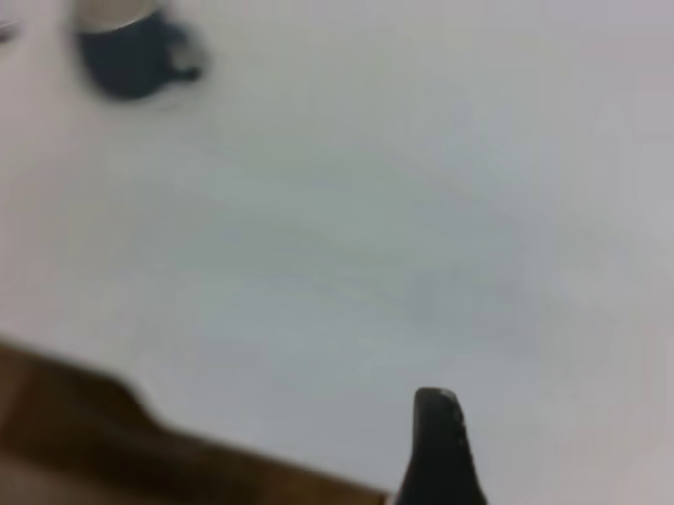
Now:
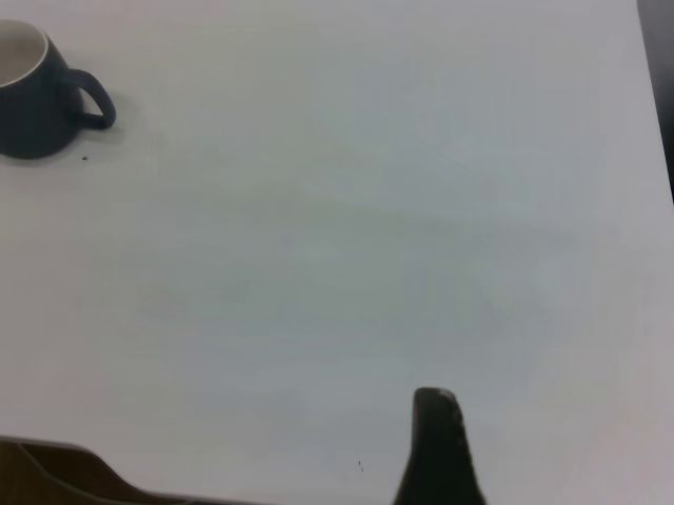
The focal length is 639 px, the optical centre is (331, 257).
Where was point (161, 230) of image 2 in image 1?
[226, 187]
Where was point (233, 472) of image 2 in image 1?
[256, 418]
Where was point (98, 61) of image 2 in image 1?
[193, 16]
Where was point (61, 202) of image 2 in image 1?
[140, 144]
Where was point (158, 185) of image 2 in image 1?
[230, 144]
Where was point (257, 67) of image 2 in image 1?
[341, 46]
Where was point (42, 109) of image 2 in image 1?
[138, 56]
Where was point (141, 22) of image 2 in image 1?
out of view
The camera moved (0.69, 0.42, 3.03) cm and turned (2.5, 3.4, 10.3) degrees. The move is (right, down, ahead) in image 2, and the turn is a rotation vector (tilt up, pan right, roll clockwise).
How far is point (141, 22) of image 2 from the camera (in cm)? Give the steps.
In image 1: out of view, so can't triangulate
Depth ≈ 64.2 cm
